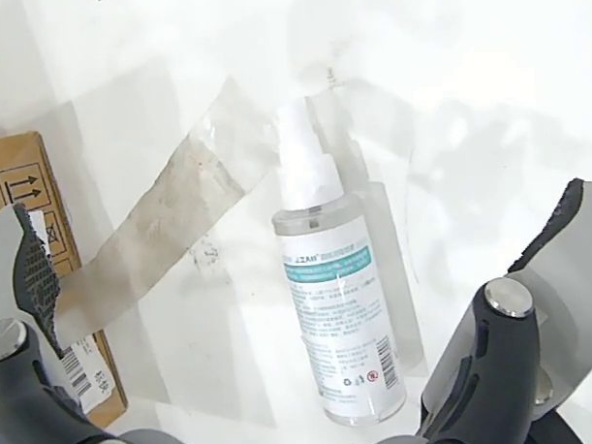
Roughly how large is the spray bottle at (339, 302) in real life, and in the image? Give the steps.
Actual span ≈ 13.9 cm
Endpoints: (290, 102), (369, 424)
Span in the image = √((369 - 290)² + (424 - 102)²) = 332 px
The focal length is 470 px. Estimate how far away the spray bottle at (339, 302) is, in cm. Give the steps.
Distance = focal length · actual span / span in the image = 470 · 13.9 / 332 = 19.7 cm
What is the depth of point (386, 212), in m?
0.204
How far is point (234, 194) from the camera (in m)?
0.251
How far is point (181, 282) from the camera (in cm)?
29.3
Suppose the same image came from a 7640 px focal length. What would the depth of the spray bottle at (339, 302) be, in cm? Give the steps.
Distance = focal length · actual span / span in the image = 7640 · 13.9 / 332 = 319.9 cm
